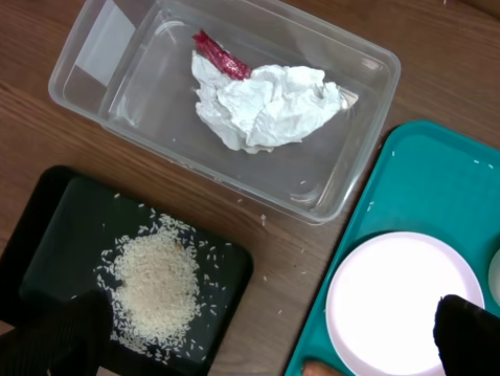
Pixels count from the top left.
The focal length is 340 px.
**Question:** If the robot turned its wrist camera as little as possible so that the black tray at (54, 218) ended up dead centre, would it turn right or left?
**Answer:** left

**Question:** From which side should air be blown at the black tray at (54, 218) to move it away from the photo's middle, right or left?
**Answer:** right

